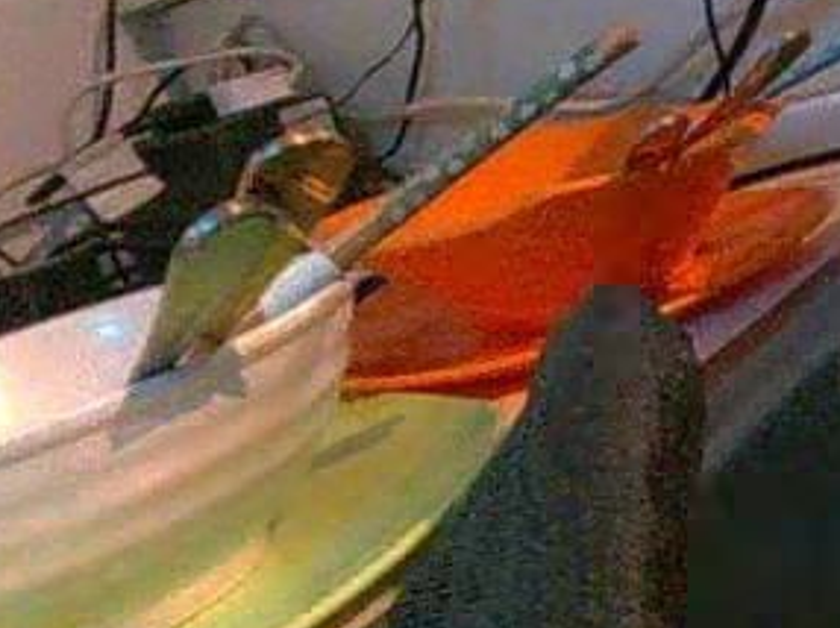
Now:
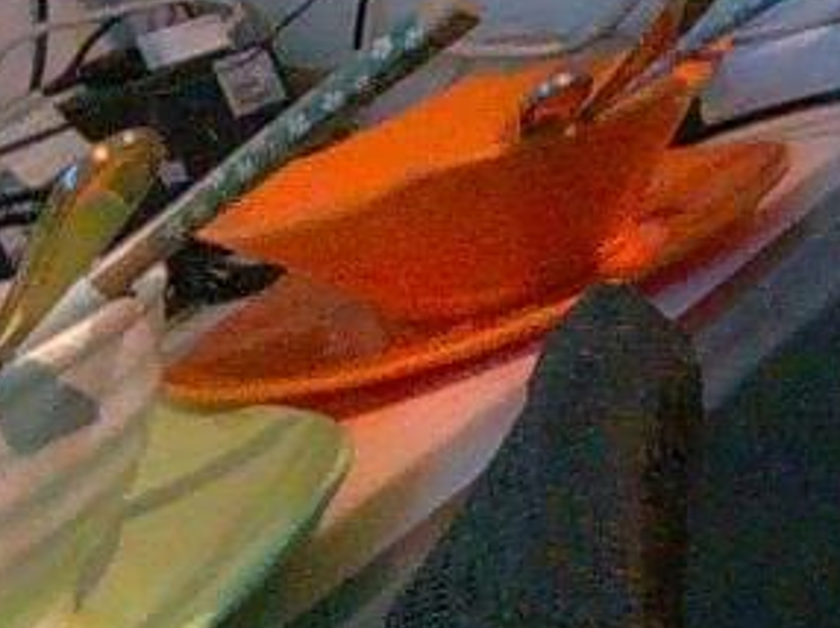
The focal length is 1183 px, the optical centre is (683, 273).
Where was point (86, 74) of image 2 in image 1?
[157, 120]
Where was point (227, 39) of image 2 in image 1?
[291, 90]
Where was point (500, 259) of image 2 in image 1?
[586, 277]
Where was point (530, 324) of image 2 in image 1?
hidden
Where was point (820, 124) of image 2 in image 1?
out of view
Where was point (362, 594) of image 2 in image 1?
hidden
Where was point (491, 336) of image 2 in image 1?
hidden
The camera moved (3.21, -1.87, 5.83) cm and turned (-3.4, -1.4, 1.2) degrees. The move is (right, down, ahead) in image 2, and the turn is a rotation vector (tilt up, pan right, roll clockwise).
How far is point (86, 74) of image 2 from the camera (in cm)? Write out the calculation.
Same point in image 1: (157, 120)
Lens distortion: small
Corrected for the turn = (157, 120) rotated by (3.4, 1.4, -1.2) degrees = (183, 61)
Shift in x = 183 - 86 = 97 px
Pixels from centre = 183 - 683 = -500 px
Depth = (focal length * move right - pixels from centre * move ahead) / shift = (1183 * 3.21 - (-500) * 5.83) / 97 = (3797.43 - (-2915)) / 97 = 6712.43 / 97 = 69.2 cm
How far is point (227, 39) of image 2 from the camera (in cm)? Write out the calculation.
Same point in image 1: (291, 90)
Lens distortion: small
Corrected for the turn = (291, 90) rotated by (3.4, 1.4, -1.2) degrees = (314, 27)
Shift in x = 314 - 227 = 87 px
Pixels from centre = 314 - 683 = -369 px
Depth = (focal length * move right - pixels from centre * move ahead) / shift = (1183 * 3.21 - (-369) * 5.83) / 87 = (3797.43 - (-2151.27)) / 87 = 5948.7 / 87 = 68.4 cm
